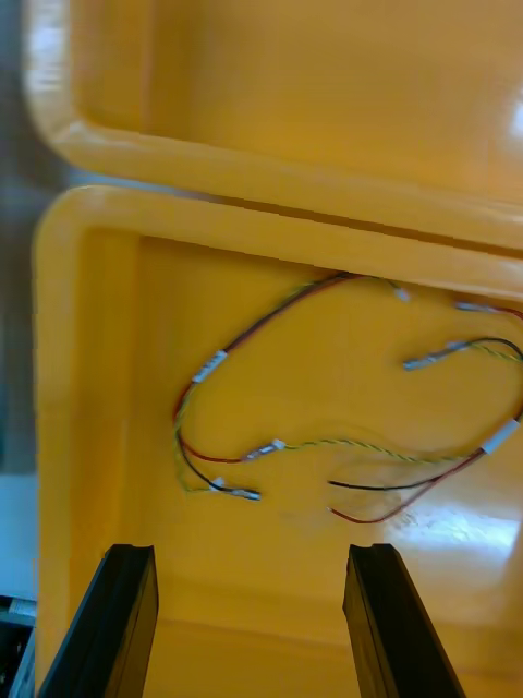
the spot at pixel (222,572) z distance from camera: 11.2 inches
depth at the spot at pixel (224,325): 9.0 inches
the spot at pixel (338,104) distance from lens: 7.5 inches
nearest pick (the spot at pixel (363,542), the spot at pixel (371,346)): the spot at pixel (371,346)
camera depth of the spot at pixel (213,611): 11.7 inches
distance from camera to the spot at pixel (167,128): 7.8 inches
